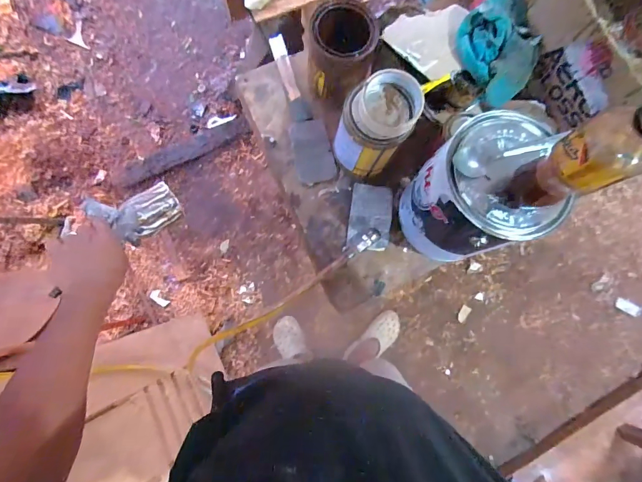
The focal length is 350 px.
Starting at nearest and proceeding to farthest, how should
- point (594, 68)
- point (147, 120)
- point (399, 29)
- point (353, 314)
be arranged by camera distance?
point (594, 68), point (399, 29), point (353, 314), point (147, 120)

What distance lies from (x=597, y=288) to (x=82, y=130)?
207.6 centimetres

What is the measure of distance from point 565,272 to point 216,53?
1.64 m

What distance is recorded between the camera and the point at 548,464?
47.43 inches

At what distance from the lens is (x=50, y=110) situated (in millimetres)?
1362

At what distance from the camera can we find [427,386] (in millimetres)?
1236

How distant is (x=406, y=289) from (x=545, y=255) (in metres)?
0.54

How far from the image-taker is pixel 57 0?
1408 millimetres

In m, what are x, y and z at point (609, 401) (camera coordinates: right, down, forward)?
(1.067, 0.594, 1.295)

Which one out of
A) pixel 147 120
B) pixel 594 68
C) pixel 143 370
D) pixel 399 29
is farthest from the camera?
pixel 147 120

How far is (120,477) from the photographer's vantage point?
2.552 feet

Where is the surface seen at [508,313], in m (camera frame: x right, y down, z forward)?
(0.702, 0.271, 1.317)

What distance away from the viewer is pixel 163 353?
3.418ft

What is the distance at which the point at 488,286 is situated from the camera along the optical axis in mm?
1328

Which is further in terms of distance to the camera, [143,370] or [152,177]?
[152,177]

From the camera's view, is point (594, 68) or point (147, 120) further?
point (147, 120)

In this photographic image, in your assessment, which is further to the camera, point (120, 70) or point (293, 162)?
point (120, 70)

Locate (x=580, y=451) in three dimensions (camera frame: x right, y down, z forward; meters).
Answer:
(0.881, 0.714, 1.191)

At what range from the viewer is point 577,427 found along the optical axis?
1227 mm

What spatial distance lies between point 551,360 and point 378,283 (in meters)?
1.11

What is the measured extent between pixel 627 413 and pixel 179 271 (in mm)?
1714

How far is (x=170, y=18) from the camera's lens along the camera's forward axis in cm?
146.2

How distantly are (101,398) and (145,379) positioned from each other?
123mm
